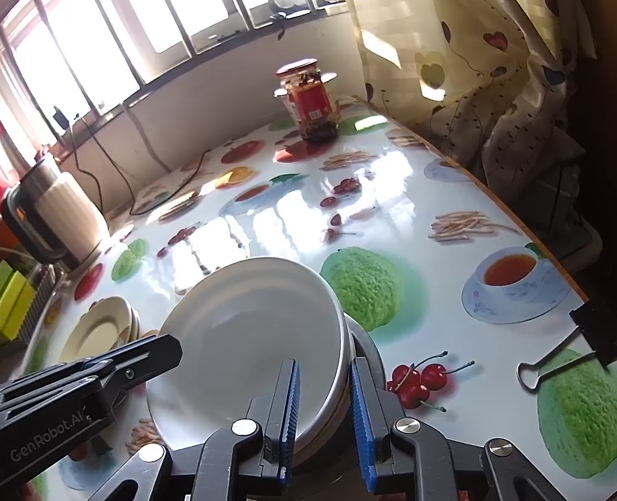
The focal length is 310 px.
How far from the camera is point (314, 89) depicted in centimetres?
41.4

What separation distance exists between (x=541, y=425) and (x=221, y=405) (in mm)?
187

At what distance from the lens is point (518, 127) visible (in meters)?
0.406

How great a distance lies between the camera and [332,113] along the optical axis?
455 mm

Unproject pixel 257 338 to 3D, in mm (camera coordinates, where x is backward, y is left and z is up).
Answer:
(-155, 27, -46)

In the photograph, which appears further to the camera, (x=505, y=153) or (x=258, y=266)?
(x=505, y=153)

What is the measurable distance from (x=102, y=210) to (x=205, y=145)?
322 millimetres

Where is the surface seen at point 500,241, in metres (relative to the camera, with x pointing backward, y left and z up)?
(-0.225, -0.163, 0.013)

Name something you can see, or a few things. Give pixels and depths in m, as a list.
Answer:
- binder clip (570, 343): 0.144 m
- kettle (63, 214): 0.438 m
- red-lidded jar (314, 105): 0.429 m

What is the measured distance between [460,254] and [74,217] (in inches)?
24.56

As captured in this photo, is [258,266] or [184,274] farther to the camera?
[184,274]

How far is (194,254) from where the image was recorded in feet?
1.195

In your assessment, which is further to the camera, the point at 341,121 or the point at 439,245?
the point at 341,121

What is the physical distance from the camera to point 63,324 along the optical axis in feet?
1.269

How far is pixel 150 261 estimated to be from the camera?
39.6 cm

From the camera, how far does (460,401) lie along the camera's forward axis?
0.153 m

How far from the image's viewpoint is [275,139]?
561 mm

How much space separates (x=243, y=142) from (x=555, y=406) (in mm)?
658
